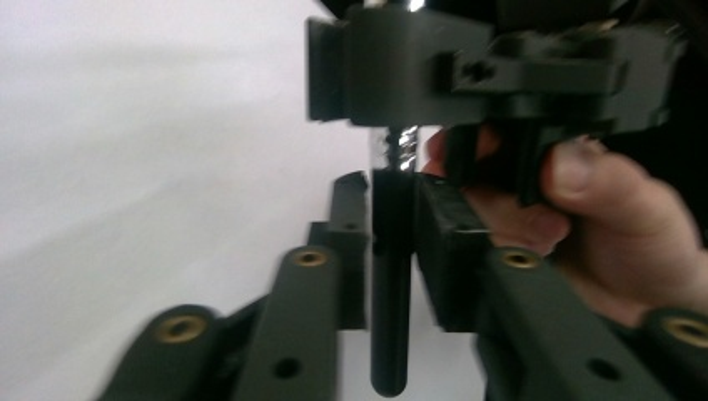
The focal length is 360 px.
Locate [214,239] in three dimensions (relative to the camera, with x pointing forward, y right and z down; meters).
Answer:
(0.172, -0.066, 0.019)

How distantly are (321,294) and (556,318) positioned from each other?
1.45 inches

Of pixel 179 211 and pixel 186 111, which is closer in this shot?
pixel 179 211

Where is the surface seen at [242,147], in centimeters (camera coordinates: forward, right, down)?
(21.9, -6.7, -3.2)

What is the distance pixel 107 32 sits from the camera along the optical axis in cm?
20.2

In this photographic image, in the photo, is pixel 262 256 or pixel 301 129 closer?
pixel 262 256

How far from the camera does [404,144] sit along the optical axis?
0.085 m

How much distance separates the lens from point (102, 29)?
20.2 cm

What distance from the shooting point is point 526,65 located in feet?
0.298

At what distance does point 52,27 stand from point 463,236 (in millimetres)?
226

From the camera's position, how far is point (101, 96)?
0.580 ft

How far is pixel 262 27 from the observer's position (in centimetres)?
31.3

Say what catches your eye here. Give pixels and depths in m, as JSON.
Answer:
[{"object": "black handle", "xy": [393, 284], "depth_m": 0.092}]

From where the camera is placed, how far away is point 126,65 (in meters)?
0.197

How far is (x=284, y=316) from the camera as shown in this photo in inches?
2.20

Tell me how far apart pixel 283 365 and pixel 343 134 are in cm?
26.2

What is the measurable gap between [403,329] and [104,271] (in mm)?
114
